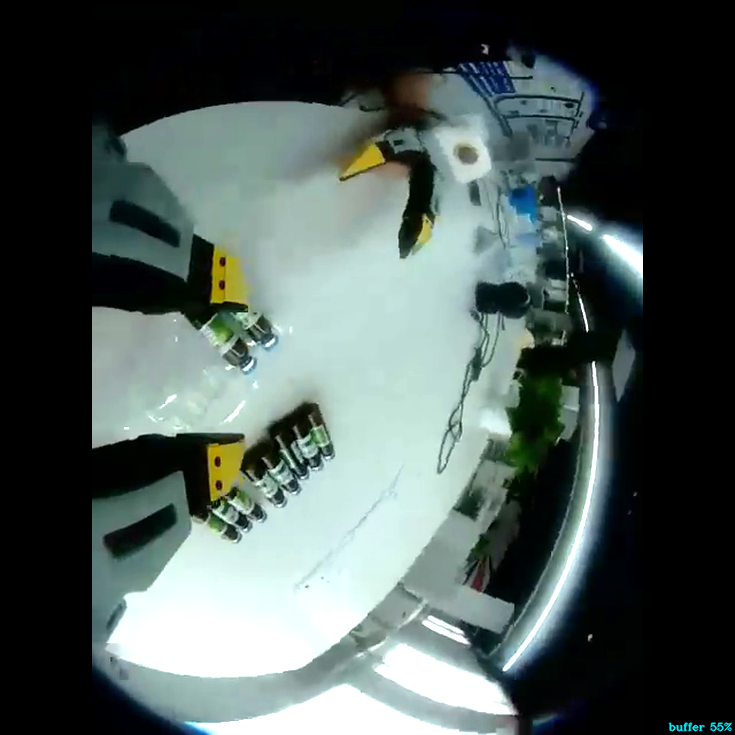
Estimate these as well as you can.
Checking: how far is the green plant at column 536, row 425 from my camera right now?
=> roughly 61.1 centimetres
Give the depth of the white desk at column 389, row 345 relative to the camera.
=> roughly 31.2 centimetres
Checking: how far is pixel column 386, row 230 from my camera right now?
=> roughly 26.2 centimetres
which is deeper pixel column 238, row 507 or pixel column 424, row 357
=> pixel column 424, row 357
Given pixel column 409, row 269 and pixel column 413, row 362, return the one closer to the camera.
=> pixel column 409, row 269
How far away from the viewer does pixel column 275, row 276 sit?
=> roughly 17.9 centimetres
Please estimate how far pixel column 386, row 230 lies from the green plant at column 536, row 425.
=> roughly 71.0 centimetres
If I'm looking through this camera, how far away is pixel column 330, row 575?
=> roughly 33.9 centimetres
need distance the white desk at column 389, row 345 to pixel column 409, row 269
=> roughly 11.3 centimetres
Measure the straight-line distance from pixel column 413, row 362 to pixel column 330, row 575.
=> roughly 41.0 centimetres
